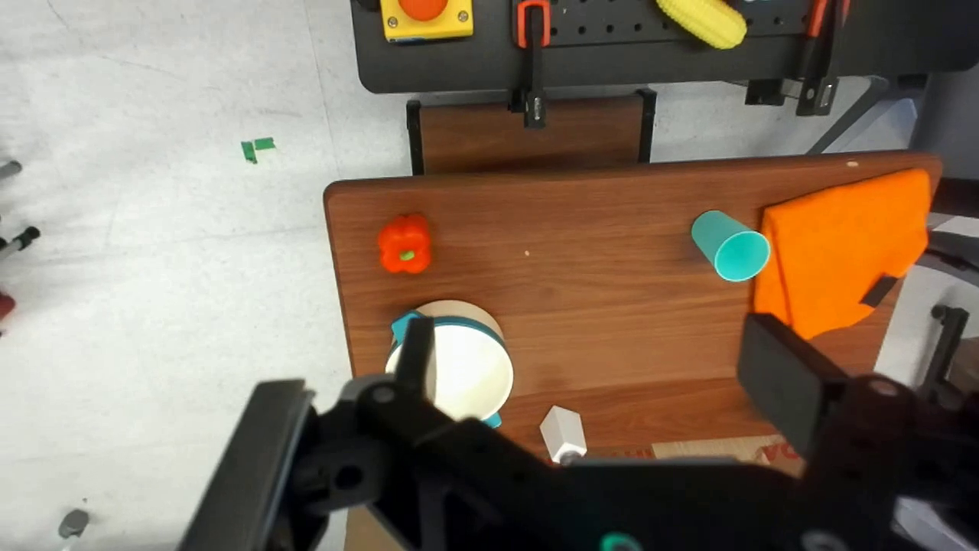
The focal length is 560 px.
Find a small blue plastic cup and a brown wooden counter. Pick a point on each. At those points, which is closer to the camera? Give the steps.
Small blue plastic cup: at (732, 246), depth ~ 51.6 cm
Brown wooden counter: at (604, 298), depth ~ 61.0 cm
Depths: 51.6 < 61.0
Closer to the camera: small blue plastic cup
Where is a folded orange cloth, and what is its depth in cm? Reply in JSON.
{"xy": [845, 245], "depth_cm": 60.2}
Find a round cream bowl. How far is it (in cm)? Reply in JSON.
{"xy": [471, 369], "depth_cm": 57.7}
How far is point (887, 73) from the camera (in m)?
0.552
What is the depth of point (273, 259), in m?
1.381
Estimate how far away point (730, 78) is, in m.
0.547
